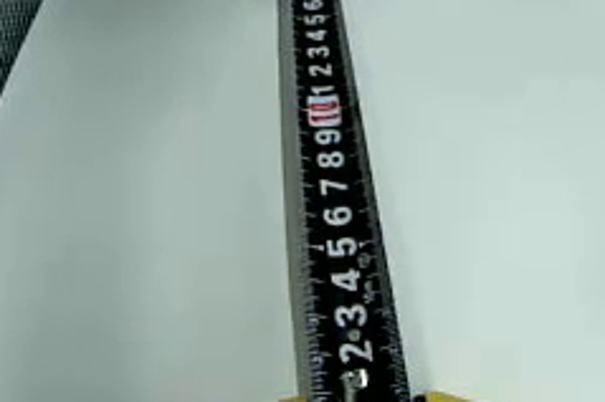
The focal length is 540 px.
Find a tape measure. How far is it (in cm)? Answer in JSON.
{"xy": [340, 264], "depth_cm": 14.2}
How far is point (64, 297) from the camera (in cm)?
15.1
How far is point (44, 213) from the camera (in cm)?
17.2
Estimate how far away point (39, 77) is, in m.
0.22
